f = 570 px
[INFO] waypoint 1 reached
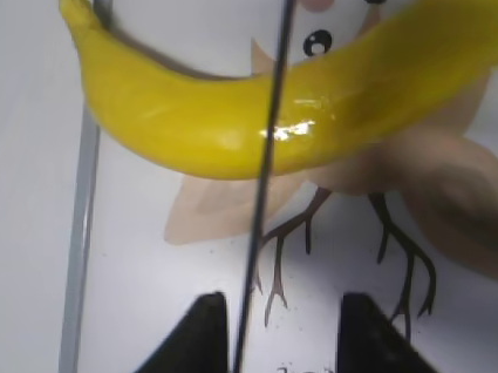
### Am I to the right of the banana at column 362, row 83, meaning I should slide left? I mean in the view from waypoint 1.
no

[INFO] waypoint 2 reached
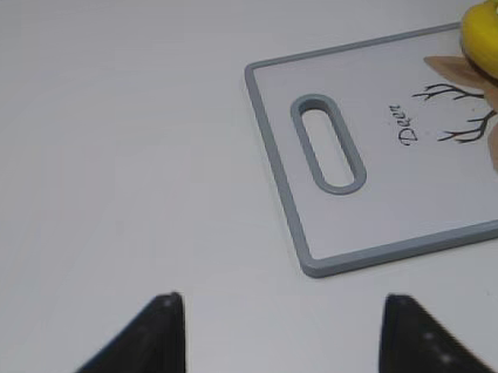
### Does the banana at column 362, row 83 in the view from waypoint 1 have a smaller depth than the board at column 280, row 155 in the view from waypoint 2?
yes

